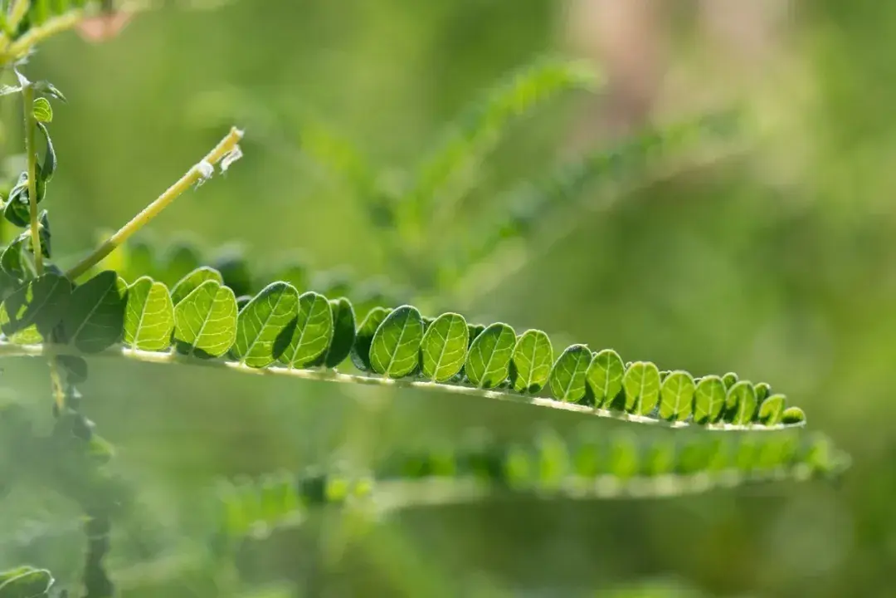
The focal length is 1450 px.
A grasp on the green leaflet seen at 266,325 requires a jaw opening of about 9 millimeters.
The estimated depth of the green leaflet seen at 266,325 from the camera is 240 millimeters.
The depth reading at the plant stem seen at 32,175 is 220 millimeters.
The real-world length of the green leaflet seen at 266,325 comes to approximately 15 millimeters.
